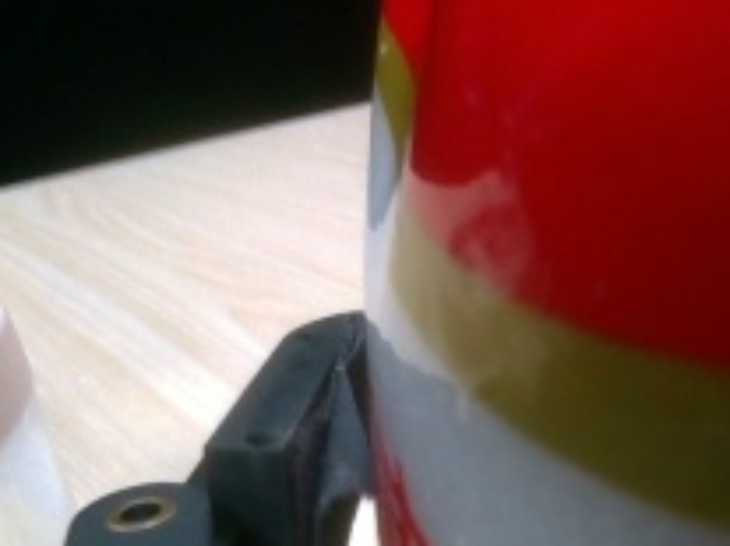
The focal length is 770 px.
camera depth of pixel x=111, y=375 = 0.320 m
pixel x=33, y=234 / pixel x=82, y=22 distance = 0.225 m
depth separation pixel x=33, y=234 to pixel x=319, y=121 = 0.184 m
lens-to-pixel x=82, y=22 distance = 0.628 m
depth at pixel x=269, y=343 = 0.326 m
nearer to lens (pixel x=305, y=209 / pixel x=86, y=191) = Pixel x=305, y=209
